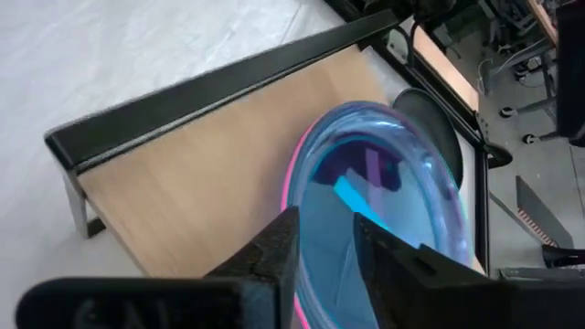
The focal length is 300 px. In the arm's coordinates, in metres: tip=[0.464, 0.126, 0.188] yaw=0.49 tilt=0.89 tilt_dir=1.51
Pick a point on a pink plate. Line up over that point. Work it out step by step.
Pink plate: pixel (291, 196)
Spot straight below the gripper: (192, 249)
Error right in the picture ~ 0.001 m
Error up in the picture ~ 0.013 m
Picture right, in the arm's axes = (cos(yaw), sin(yaw)) = (cos(0.49), sin(0.49)) = (0.882, 0.471)
Picture up, in the arm's axes = (-sin(yaw), cos(yaw)) = (-0.471, 0.882)
Move = error right * picture right + error up * picture up = 0.001 * (0.882, 0.471) + 0.013 * (-0.471, 0.882) = (-0.005, 0.012) m
Target = tip + move = (0.464, 0.126) + (-0.005, 0.012) = (0.459, 0.138) m
Distance to move = sqrt((-0.005)**2 + 0.012**2) = 0.013 m
Lined up before the move (within 0.02 m)? 0.013 < 0.02, so yes
